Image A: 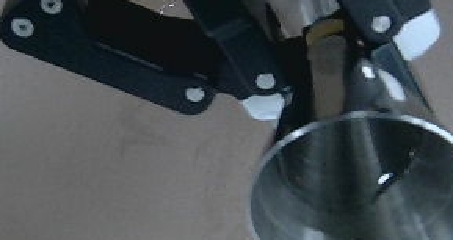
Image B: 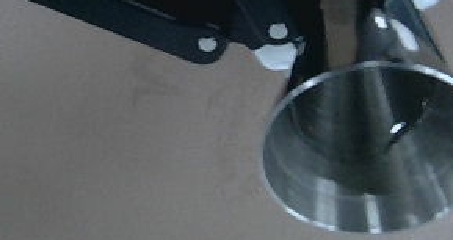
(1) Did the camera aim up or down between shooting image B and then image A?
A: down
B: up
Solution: B
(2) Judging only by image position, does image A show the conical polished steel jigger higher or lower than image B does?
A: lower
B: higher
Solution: A
